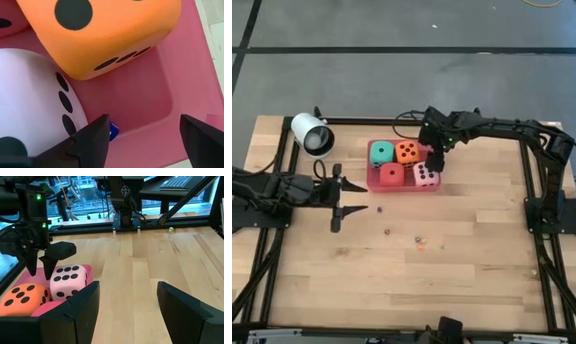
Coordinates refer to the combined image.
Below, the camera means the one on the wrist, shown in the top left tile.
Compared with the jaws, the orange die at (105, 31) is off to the left.
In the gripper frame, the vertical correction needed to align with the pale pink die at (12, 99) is 2.6 centimetres up.
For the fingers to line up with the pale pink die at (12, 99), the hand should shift 6.5 centimetres left.
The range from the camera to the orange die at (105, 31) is 7.6 centimetres.
